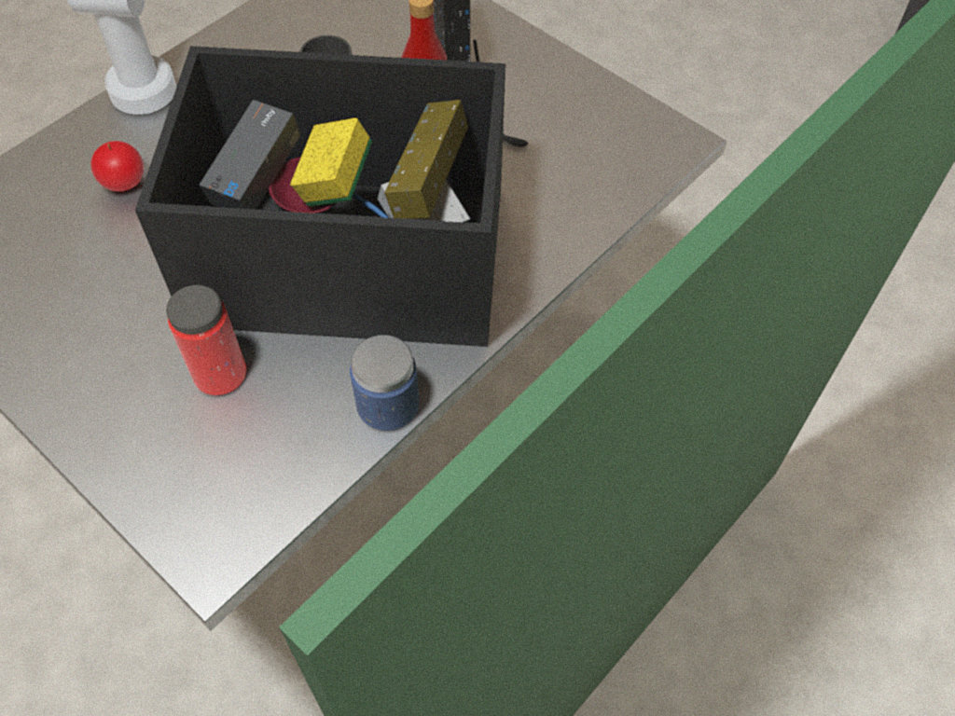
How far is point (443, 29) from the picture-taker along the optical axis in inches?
55.47

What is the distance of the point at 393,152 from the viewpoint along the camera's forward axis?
1330 mm

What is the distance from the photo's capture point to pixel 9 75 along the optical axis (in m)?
2.507

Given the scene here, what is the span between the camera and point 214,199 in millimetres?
1170

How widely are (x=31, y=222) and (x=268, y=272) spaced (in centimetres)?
41.8

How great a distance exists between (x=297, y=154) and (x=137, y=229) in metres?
0.236

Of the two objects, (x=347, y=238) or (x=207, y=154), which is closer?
(x=347, y=238)

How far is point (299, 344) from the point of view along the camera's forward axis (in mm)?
1252

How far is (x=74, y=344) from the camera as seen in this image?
49.21 inches

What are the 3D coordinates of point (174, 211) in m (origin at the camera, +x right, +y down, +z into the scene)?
(-0.322, -0.156, 1.079)

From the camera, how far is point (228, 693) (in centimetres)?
170.4

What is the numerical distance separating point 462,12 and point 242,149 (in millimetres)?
404

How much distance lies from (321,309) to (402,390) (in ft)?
0.538

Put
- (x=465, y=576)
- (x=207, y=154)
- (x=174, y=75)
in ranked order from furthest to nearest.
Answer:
(x=174, y=75) → (x=207, y=154) → (x=465, y=576)

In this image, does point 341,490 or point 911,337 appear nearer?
point 341,490

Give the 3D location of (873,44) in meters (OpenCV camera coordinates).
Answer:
(1.009, -0.800, 2.585)

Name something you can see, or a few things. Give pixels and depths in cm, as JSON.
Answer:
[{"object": "sponge", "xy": [331, 162], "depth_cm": 114.5}]

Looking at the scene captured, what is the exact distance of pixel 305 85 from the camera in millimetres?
1243
